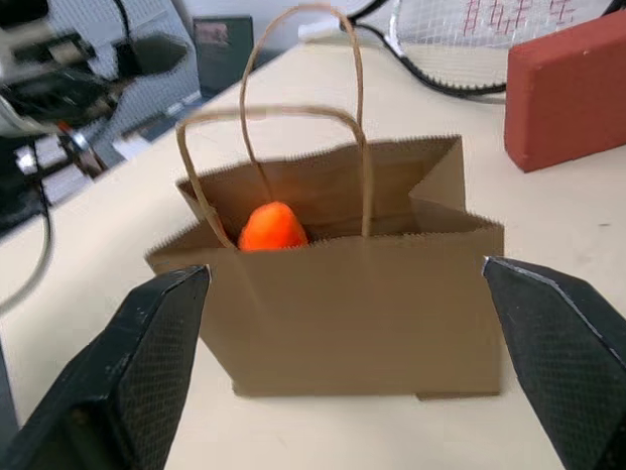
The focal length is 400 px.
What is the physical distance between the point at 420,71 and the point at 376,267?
1.416 ft

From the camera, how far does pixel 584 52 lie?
1.110ft

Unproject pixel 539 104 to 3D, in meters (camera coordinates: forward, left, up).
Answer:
(0.363, -0.208, 0.120)

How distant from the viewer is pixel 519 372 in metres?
0.087

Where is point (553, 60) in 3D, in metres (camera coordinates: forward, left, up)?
(0.341, -0.209, 0.152)

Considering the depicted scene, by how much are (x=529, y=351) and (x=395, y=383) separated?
0.186 m

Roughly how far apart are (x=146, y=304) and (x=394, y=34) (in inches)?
24.79

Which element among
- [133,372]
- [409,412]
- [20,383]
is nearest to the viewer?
[133,372]

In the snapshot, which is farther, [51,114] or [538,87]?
[538,87]

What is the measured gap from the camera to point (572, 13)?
1.604ft

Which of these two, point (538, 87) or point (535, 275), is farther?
point (538, 87)

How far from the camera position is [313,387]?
27.2 centimetres

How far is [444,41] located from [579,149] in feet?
1.013

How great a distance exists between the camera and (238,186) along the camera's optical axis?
27.6cm

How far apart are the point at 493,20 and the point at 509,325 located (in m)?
0.601

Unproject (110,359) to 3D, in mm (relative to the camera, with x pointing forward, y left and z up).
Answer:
(60, 31, -19)

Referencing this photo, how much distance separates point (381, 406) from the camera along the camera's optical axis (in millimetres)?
271

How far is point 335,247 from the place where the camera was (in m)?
0.188

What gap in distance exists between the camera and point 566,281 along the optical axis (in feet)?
0.244

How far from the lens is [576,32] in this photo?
346mm

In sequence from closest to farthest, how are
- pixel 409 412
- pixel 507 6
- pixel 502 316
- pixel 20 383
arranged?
1. pixel 502 316
2. pixel 409 412
3. pixel 20 383
4. pixel 507 6

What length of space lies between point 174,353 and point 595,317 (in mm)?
75

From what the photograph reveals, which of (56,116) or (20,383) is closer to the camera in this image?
(56,116)
